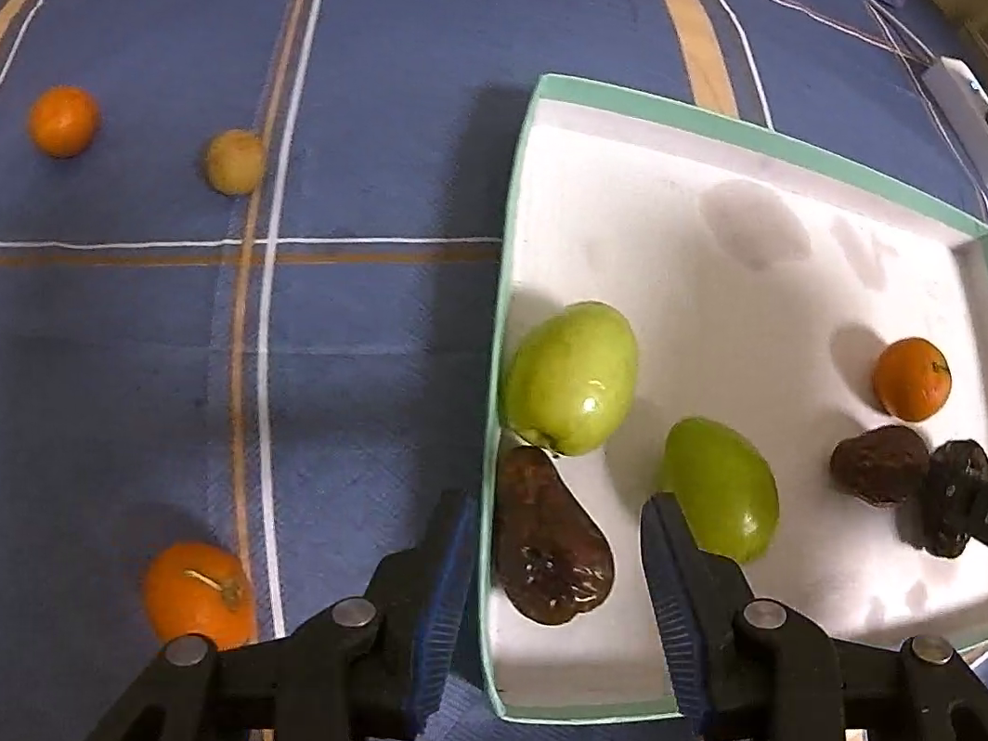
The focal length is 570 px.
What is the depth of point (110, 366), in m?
0.16
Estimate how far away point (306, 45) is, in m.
0.22
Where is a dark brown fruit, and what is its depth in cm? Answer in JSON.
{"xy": [551, 553], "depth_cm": 15.1}
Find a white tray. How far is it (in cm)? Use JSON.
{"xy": [762, 265], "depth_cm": 23.8}
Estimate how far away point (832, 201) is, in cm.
26.3
